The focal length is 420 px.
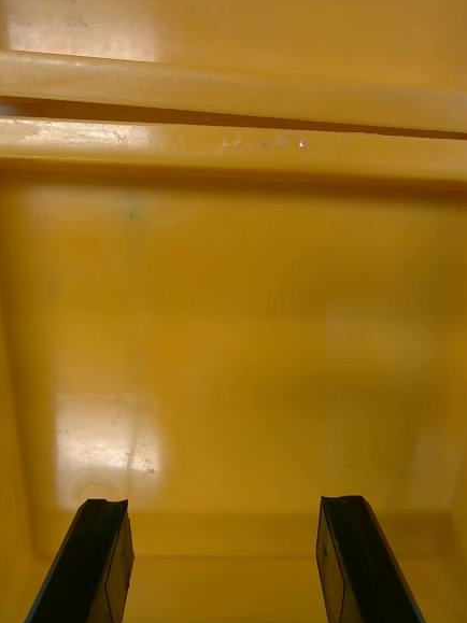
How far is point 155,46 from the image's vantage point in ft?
0.674

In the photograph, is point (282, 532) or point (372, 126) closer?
point (372, 126)

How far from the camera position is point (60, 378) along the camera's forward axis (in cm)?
25.8

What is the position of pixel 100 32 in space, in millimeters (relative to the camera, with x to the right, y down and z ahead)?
(-64, -135, 203)

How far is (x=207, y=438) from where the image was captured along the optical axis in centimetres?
27.6

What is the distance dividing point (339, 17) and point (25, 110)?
6.08 inches

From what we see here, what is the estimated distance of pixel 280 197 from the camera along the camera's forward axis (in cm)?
23.0

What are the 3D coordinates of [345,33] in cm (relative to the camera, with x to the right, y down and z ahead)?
(5.6, -13.7, 20.8)

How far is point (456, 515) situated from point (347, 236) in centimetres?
22.3

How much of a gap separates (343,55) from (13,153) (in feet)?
0.535

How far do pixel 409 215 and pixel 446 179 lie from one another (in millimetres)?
68

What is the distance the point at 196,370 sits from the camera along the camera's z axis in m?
0.260

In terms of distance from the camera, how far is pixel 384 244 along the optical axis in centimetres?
24.1

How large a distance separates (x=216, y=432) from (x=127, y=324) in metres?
0.091

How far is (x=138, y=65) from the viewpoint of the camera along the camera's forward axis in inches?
6.03

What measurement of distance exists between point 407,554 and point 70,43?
39.3 cm

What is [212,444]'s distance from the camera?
0.277 metres

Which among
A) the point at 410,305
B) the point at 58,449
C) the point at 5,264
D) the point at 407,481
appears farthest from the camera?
the point at 407,481

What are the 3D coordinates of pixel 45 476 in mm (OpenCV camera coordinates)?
(-126, 111, 280)

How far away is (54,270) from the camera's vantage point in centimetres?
23.7

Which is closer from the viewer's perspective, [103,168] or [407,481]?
[103,168]

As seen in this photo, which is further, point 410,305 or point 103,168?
point 410,305

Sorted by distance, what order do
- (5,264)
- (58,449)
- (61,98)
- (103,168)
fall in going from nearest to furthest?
(61,98)
(103,168)
(5,264)
(58,449)
